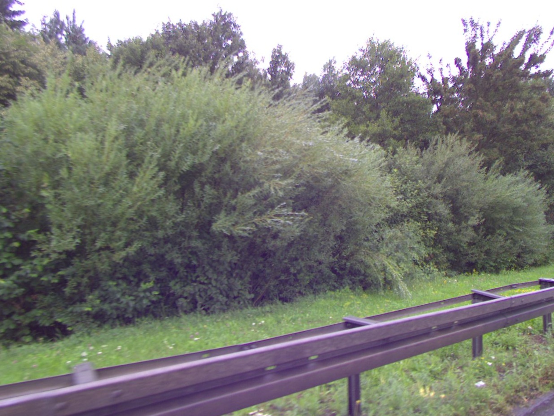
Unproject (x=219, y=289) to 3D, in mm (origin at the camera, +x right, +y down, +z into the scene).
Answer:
(-1104, 1511, 8512)

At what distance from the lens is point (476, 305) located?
7.94m

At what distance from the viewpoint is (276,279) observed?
1033 centimetres

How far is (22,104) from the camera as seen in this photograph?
6.71 m

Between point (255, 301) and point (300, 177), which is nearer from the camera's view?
point (300, 177)

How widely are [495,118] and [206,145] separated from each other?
15410 mm

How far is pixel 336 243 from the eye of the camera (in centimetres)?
1097

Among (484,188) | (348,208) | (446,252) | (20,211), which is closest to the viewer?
(20,211)

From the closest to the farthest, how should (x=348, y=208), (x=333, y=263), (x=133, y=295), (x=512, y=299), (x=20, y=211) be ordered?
1. (x=20, y=211)
2. (x=133, y=295)
3. (x=512, y=299)
4. (x=348, y=208)
5. (x=333, y=263)

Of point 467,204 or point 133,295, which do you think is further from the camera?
point 467,204

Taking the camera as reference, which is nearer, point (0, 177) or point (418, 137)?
point (0, 177)

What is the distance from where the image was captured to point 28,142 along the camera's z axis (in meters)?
6.79

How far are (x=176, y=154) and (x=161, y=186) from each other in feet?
3.12

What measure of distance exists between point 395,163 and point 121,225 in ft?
35.2

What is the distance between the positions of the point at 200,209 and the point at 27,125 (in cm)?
289

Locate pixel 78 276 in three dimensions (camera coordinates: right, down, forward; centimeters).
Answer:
(-317, 105, 711)

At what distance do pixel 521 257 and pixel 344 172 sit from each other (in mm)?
11995

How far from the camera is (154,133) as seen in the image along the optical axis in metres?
7.38

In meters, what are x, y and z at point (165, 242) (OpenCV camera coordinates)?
(-2.00, 0.60, 7.97)

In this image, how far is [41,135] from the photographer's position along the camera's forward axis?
737 cm

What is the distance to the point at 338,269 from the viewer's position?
11.1 metres

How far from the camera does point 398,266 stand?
10.3 metres

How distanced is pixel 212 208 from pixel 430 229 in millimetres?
7893
